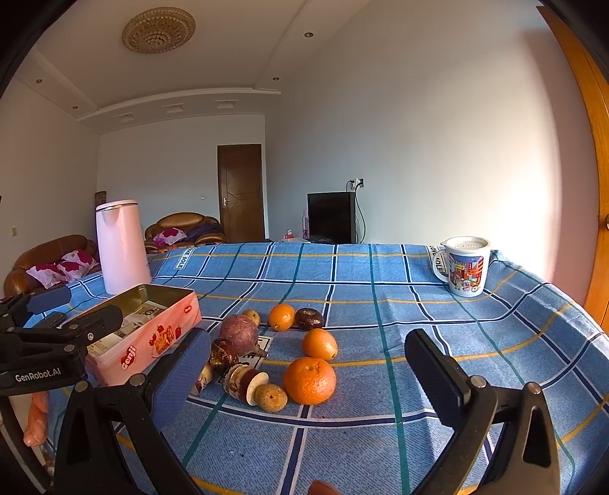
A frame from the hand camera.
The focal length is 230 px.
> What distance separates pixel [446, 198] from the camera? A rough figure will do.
44 inches.
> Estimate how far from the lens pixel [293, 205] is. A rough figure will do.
127 inches.
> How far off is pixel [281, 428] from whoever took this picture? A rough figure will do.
6 inches.
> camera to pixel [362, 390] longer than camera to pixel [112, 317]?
Yes.
